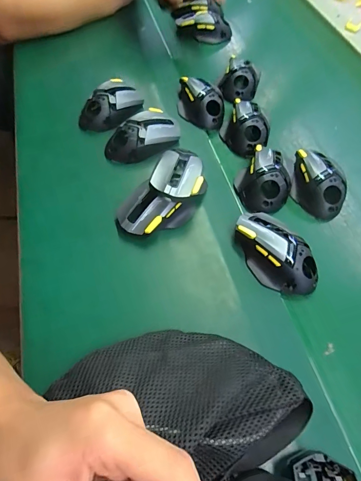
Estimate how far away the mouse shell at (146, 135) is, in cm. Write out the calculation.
Edge pixels: (105, 156), (176, 122)
True span ≈ 12.0 cm
Span in the image = √((176 − 105)² + (156 − 122)²) = 79 px
Focal length ≈ 320 px
Depth = focal length × true span / span in the image = 320 × 12.0 / 79 = 48.6 cm
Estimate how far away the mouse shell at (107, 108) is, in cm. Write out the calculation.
Edge pixels: (79, 128), (135, 88)
True span ≈ 11.3 cm
Span in the image = √((135 − 79)² + (128 − 88)²) = 69 px
Depth = focal length × true span / span in the image = 320 × 11.3 / 69 = 52.4 cm
